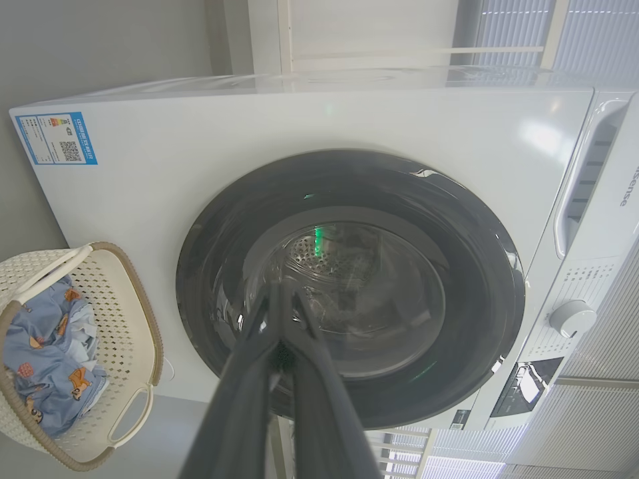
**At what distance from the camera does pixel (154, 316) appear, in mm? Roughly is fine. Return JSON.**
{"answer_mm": 522}

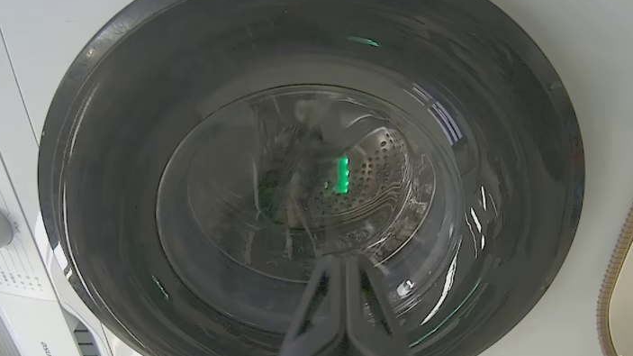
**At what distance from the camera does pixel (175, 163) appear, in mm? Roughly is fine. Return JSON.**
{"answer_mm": 374}

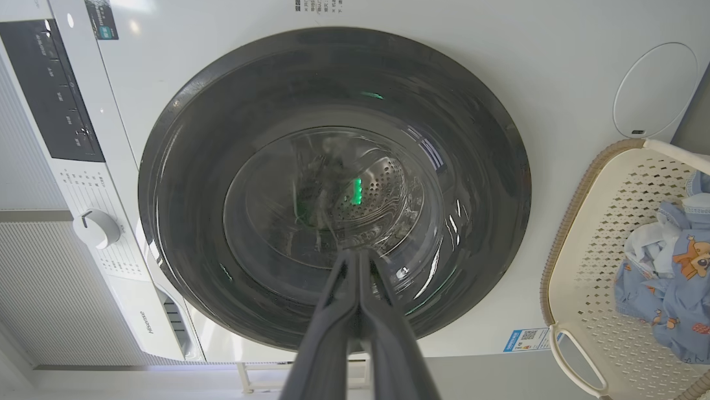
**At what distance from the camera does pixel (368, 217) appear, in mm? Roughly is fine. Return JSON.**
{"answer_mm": 457}

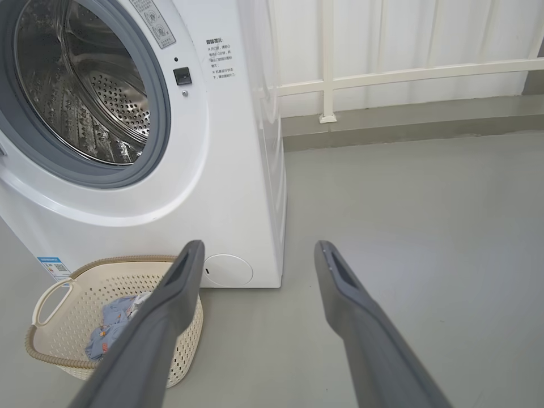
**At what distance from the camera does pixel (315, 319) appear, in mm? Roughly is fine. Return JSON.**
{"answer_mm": 539}

